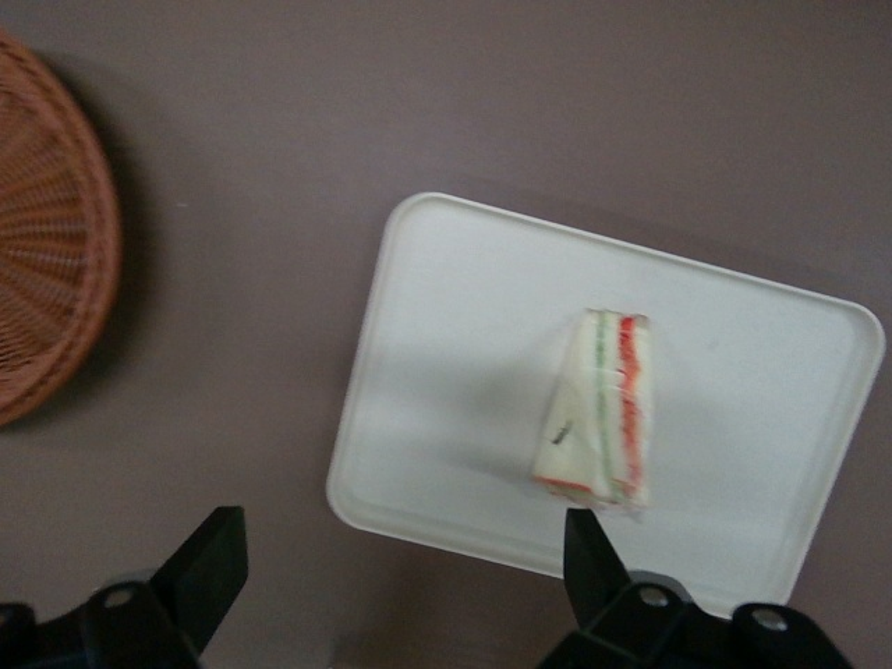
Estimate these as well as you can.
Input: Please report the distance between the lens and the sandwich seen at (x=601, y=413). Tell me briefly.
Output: About 35.7 centimeters from the camera.
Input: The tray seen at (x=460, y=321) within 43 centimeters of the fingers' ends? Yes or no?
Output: yes
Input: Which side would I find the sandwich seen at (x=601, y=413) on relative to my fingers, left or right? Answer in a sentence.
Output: Pretty sure it's right.
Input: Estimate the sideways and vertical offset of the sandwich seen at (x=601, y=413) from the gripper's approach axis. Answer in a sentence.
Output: It's 11.3 centimeters to the right and 2.7 centimeters down in the gripper's frame.
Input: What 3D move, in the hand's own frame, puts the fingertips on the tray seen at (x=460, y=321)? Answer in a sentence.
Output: In the tool frame, the offset from the fingertips to the tray seen at (x=460, y=321) is 2.2 centimeters to the right, 2.6 centimeters up and 25.4 centimeters forward.
